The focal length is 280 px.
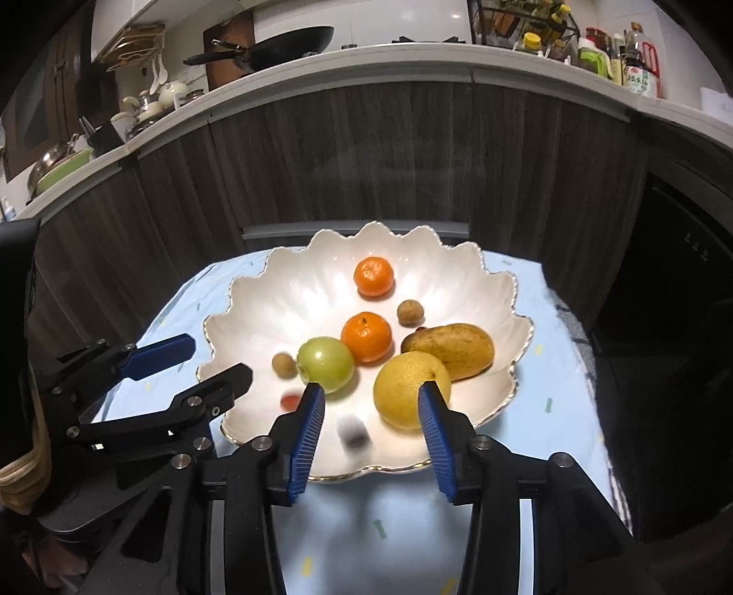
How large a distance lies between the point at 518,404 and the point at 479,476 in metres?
0.18

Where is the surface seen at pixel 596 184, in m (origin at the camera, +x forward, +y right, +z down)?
(0.404, 0.480, -0.279)

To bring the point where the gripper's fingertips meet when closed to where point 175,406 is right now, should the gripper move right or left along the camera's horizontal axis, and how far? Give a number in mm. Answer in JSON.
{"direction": "left", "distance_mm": 86}

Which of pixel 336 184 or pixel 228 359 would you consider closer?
pixel 228 359

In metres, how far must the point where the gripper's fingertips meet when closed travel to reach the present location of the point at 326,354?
0.09

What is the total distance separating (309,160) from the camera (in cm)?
53.4

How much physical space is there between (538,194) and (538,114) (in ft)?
0.57

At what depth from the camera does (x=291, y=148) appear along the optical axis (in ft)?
1.70

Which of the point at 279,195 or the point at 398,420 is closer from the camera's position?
the point at 398,420

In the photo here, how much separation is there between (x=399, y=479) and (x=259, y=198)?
26.21 inches

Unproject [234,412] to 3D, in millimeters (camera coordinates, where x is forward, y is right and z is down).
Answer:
(182, -99, 71)

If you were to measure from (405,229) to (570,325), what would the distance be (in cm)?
42.4

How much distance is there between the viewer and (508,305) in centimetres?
22.3

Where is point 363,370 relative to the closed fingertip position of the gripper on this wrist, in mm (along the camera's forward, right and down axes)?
(126, -7, 13)

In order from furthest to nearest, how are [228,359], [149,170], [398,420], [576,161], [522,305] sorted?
[149,170], [576,161], [522,305], [228,359], [398,420]

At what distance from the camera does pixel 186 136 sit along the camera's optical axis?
50.3 centimetres

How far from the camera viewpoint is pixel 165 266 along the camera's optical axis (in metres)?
0.81

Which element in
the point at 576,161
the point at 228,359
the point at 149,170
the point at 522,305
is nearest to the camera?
the point at 228,359

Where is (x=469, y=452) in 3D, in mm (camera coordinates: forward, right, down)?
(73, 29, 40)

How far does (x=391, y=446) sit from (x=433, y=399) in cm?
10.9

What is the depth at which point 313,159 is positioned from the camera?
529mm

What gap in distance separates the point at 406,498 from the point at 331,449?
0.07 m

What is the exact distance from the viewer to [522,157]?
1.410 ft

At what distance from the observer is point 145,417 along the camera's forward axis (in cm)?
8.3

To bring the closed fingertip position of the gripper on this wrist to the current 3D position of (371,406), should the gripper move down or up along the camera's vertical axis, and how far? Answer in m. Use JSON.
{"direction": "down", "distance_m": 0.039}

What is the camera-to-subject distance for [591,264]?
534mm
